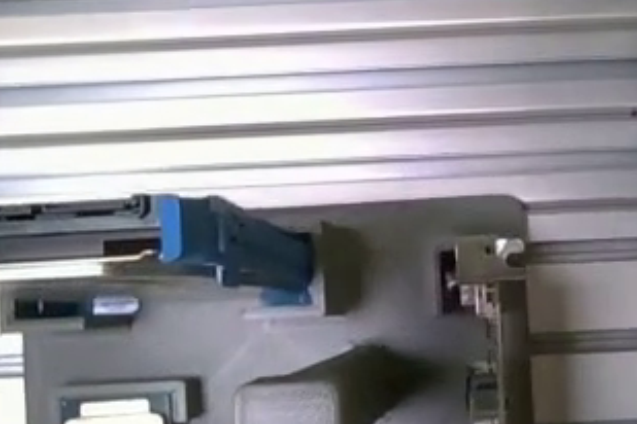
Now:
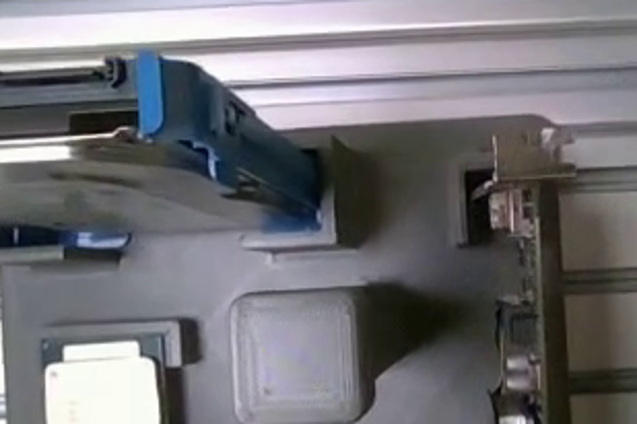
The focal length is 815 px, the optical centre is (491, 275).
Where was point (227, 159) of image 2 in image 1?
[231, 266]
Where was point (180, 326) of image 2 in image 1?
[186, 384]
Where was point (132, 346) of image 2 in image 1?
[143, 404]
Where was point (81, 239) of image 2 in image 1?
[97, 306]
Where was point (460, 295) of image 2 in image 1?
[438, 356]
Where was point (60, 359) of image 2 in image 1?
[78, 415]
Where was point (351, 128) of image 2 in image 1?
[340, 208]
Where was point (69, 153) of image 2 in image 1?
[101, 270]
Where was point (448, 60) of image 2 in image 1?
[427, 145]
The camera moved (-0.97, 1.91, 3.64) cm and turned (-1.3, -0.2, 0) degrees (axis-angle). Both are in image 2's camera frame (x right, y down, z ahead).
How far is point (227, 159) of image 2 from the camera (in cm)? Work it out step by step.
In image 1: (231, 266)
Lens distortion: small
With the camera's turn undone = (231, 266) rotated by (1.3, 0.2, 0) degrees = (234, 248)
Parallax in y = 248 - 159 = 89 px
Pixels from centre = 248 - 275 = -27 px
Depth = (focal length · move down - pixels from centre · move ahead) / parallax = (815 · 1.91 - (-27) · 3.64) / 89 = (1556.65 - (-98.28)) / 89 = 1654.93 / 89 = 18.6 cm
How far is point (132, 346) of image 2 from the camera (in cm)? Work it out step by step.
In image 1: (143, 404)
Lens distortion: small
With the camera's turn undone = (143, 404) rotated by (1.3, 0.2, 0) degrees = (148, 385)
Parallax in y = 385 - 346 = 39 px
Pixels from centre = 385 - 275 = 110 px
Depth = (focal length · move down - pixels from centre · move ahead) / parallax = (815 · 1.91 - 110 · 3.64) / 39 = (1556.65 - 400.4) / 39 = 1156.25 / 39 = 29.6 cm
